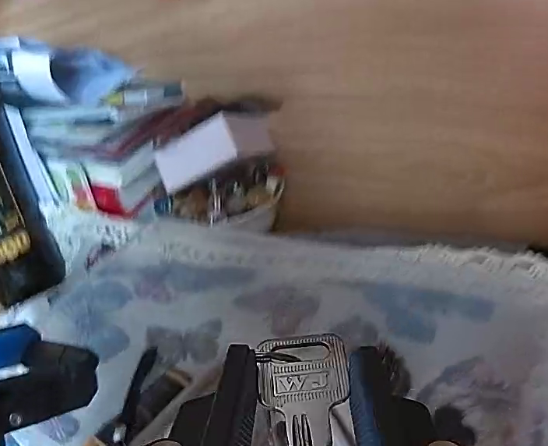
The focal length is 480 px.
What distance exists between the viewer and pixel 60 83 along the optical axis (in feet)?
1.100

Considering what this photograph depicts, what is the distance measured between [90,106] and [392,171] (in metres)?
0.250

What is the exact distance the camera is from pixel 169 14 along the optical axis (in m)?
0.385

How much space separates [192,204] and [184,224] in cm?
2.4

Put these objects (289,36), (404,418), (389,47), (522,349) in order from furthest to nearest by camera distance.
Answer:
1. (289,36)
2. (389,47)
3. (522,349)
4. (404,418)

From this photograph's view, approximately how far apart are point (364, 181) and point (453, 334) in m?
0.162

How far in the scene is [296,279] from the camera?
1.108ft

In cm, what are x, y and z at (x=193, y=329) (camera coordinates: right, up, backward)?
(-5.4, -7.0, -31.1)

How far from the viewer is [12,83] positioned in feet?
1.074

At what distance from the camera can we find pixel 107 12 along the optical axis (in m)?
0.405

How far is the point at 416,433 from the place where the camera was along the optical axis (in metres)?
0.081

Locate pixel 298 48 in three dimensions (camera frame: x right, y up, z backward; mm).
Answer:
(18, 137, -360)

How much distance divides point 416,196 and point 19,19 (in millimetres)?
455

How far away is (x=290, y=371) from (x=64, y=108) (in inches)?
12.81

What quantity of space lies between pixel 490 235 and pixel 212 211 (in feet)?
0.740

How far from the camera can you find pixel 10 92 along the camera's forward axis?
335mm

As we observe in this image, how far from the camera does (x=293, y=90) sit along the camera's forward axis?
1.246 ft

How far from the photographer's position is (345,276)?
1.092ft

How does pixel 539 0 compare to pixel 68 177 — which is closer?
pixel 539 0

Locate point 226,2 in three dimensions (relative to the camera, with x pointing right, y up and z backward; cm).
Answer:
(-4.0, 17.9, -36.1)

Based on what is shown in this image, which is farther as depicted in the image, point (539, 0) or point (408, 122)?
point (408, 122)

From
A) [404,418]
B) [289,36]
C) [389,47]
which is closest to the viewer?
[404,418]
